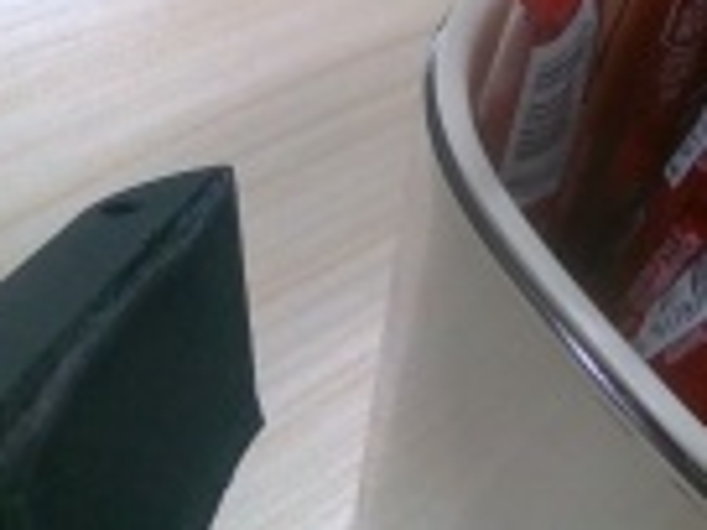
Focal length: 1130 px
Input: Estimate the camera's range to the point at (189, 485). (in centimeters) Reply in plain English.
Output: From the viewpoint of this photo, the point at (189, 485) is 9.3 cm away.
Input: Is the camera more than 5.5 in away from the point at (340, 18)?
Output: Yes.
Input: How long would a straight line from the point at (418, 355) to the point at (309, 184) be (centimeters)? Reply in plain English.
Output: The Euclidean distance from the point at (418, 355) to the point at (309, 184) measures 14.6 cm.
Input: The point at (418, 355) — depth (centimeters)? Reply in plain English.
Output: The point at (418, 355) appears at a camera distance of 15.2 cm.
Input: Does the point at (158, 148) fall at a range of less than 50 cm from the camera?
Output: Yes.
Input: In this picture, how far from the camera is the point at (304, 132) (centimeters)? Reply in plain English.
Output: The camera is separated from the point at (304, 132) by 30.3 cm.
